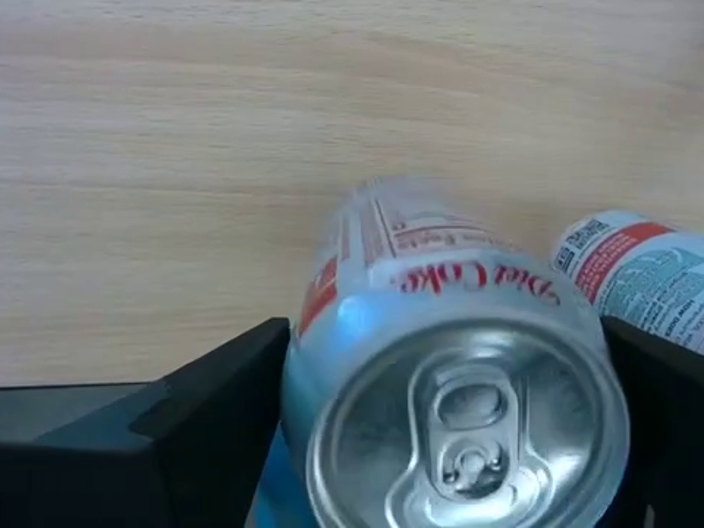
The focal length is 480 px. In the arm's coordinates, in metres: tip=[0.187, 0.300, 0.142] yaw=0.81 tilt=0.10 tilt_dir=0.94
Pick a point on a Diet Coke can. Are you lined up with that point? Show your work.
Diet Coke can: at (452, 396)
Where the gripper would land: (448, 345)
Offset right in the picture ≈ -0.005 m
Offset up in the picture ≈ 0.009 m (as if seen from straight overhead; perspective puts the point's pixel below the landing spot)
Picture right, in the arm's axes = (cos(yaw), sin(yaw)) = (cos(0.81), sin(0.81)) = (0.689, 0.724)
Picture up, in the arm's axes = (-sin(yaw), cos(yaw)) = (-0.724, 0.689)
Move = offset right × picture right + offset up × picture up = -0.005 × (0.689, 0.724) + 0.009 × (-0.724, 0.689) = (-0.010, 0.003) m
Goal = tip + move = (0.187, 0.300) + (-0.010, 0.003) = (0.177, 0.303) m
Distance to move = √((-0.010)² + 0.003²) = 0.010 m
Lined up (within 0.02 m)? 0.010 < 0.02, so yes
